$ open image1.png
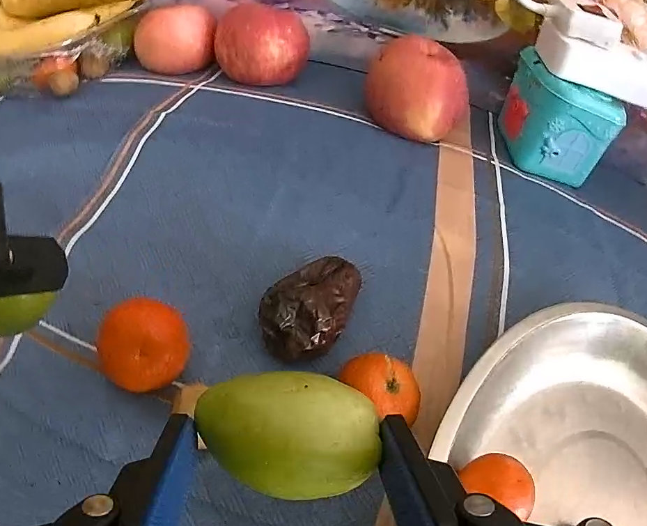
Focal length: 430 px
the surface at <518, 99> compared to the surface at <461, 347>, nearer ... the surface at <461, 347>
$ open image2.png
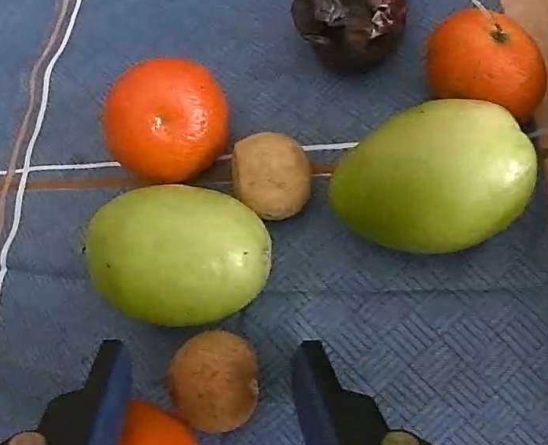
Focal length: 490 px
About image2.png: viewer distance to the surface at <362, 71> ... 0.147m
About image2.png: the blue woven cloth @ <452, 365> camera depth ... 0.117m
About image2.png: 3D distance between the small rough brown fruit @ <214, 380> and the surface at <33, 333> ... 0.082m
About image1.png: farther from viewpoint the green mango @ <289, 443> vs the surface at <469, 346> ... the surface at <469, 346>
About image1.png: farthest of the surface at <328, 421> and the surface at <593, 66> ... the surface at <593, 66>
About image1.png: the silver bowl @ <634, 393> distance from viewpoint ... 0.193m
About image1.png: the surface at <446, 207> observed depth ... 0.252m
